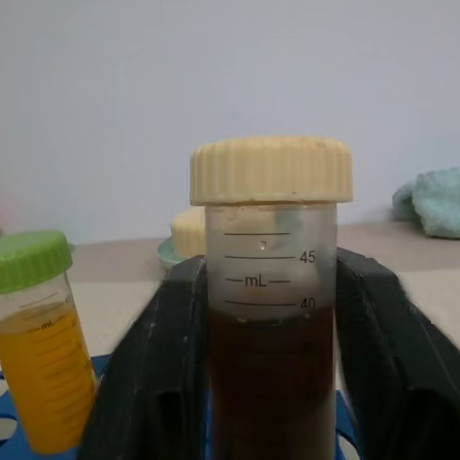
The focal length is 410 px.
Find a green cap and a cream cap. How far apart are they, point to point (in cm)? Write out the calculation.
Green cap: at (13, 262), depth ≈ 12.4 cm
Cream cap: at (255, 169), depth ≈ 7.7 cm
Offset across the image ≈ 7.3 cm
Depth offset = 12.4 − 7.7 = 4.7 cm
Straight-line distance = √(offset across the image² + depth offset²) = √(7.3² + 4.7²) = 8.7 cm
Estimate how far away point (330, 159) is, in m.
0.08
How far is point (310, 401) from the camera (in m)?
0.08
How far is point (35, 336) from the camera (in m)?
0.13
